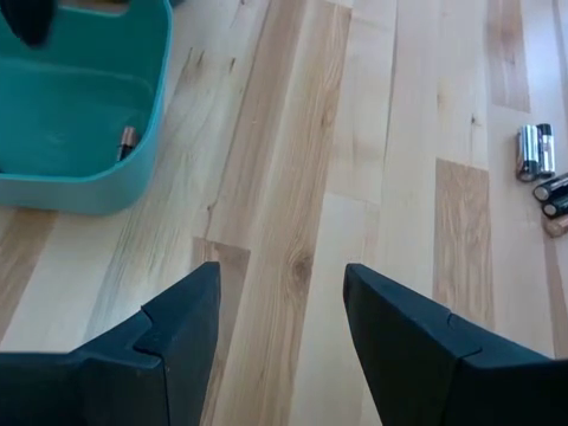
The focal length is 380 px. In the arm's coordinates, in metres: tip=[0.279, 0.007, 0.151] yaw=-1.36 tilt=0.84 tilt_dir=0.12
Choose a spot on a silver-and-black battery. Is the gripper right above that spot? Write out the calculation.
Silver-and-black battery: at (527, 163)
Going straight down, the gripper lands at: (244, 356)
Offset right in the picture ≈ 0.226 m
Offset up in the picture ≈ 0.147 m
Picture right, in the arm's axes = (cos(yaw), sin(yaw)) = (cos(-1.36), sin(-1.36)) = (0.209, -0.978)
Picture up, in the arm's axes = (-sin(yaw), cos(yaw)) = (0.978, 0.209)
Move = offset right · picture right + offset up · picture up = 0.226 · (0.209, -0.978) + 0.147 · (0.978, 0.209) = (0.191, -0.190) m
Target = tip + move = (0.279, 0.007) + (0.191, -0.190) = (0.470, -0.183) m
Distance to move = √(0.191² + (-0.190)²) = 0.269 m
Lined up (within 0.02 m)? 0.269 ≥ 0.02, so no
